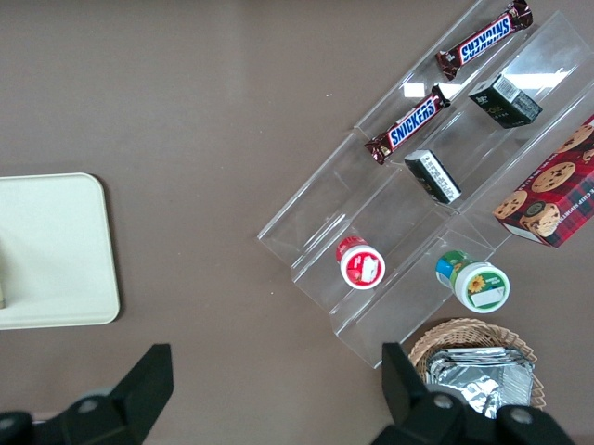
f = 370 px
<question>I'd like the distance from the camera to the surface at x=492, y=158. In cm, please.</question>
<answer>The picture puts the surface at x=492, y=158 at a depth of 57.7 cm.</answer>
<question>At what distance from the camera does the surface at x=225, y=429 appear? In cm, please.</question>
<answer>In camera coordinates, the surface at x=225, y=429 has a depth of 67.1 cm.</answer>
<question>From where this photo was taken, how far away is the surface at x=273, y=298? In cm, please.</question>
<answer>The surface at x=273, y=298 has a depth from the camera of 63.0 cm.</answer>
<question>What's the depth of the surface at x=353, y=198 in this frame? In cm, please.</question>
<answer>The distance between the lens and the surface at x=353, y=198 is 59.7 cm.</answer>
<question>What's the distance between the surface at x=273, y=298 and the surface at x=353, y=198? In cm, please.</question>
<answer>Going straight from the surface at x=273, y=298 to the surface at x=353, y=198 covers 21.7 cm.</answer>
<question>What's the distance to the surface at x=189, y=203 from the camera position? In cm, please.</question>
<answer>Seen from the camera, the surface at x=189, y=203 lies at a depth of 60.6 cm.</answer>
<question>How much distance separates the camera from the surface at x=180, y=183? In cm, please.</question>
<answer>Measured from the camera, the surface at x=180, y=183 is 60.1 cm away.</answer>
